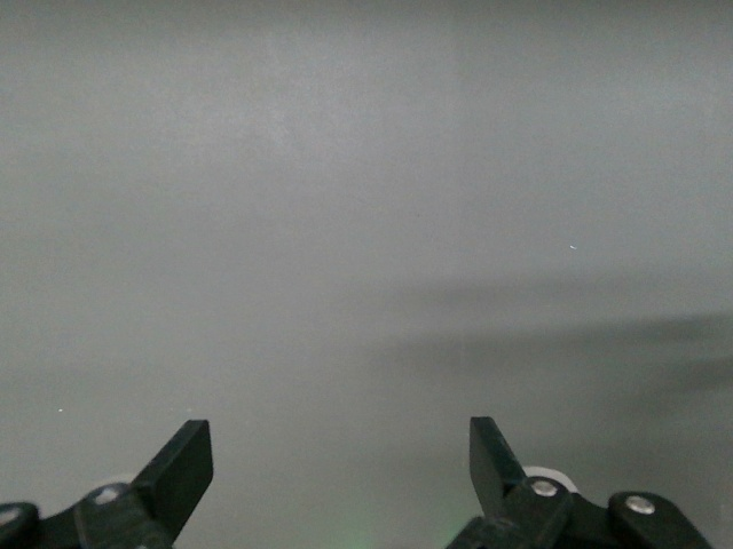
Operator: What's the camera's distance to the spot at pixel (683,150)? A rough figure will do. Tell me briefly.
Robot: It's about 20 in away.
Operator: From where this photo was taken, how far away is the spot at pixel (417,365)? A rough figure will do. Tell me briefly.
Robot: I'd say 23 in.
Operator: Work out how far the spot at pixel (138,154) is from the camera's viewpoint. A rough figure will do. Tell me briefly.
Robot: 21 in from the camera.
Operator: Give the depth of the spot at pixel (269,114) relative to the camera. A rough figure will do. Tell me briefly.
Robot: 21 in from the camera.
Operator: camera to the spot at pixel (615,420) distance pls
A rough figure will do. Tell me briefly.
Robot: Somewhere near 23 in.
Operator: Judging from the image, how far is the spot at pixel (138,154) from the spot at pixel (417,365)? A rough figure will do. Tell me briefly.
Robot: They're about 17 in apart.
Operator: Could you estimate how far the spot at pixel (475,33) is from the camera? A rough figure will do. Tell me briefly.
Robot: Estimated at 19 in.
Operator: So how far away from us is the spot at pixel (124,183) in this picture? A rough figure will do. Tell me briefly.
Robot: It's roughly 22 in from the lens.
